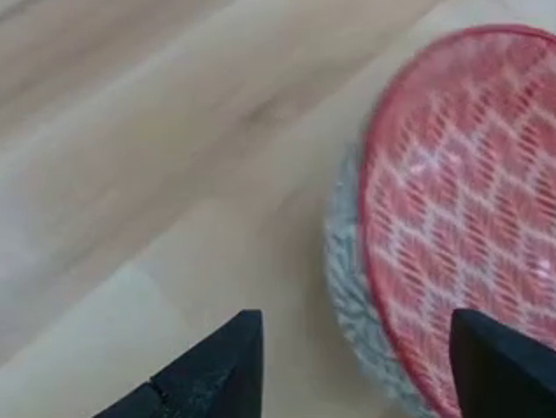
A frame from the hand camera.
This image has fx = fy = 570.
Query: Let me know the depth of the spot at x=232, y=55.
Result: Its depth is about 19.0 centimetres.
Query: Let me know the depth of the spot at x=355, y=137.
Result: Its depth is about 19.8 centimetres.
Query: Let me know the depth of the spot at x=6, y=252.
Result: Its depth is about 15.1 centimetres.
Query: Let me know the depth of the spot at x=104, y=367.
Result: Its depth is about 15.2 centimetres.
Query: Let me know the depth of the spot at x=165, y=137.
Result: Its depth is about 17.4 centimetres.
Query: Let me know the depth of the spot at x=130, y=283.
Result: Its depth is about 16.0 centimetres.
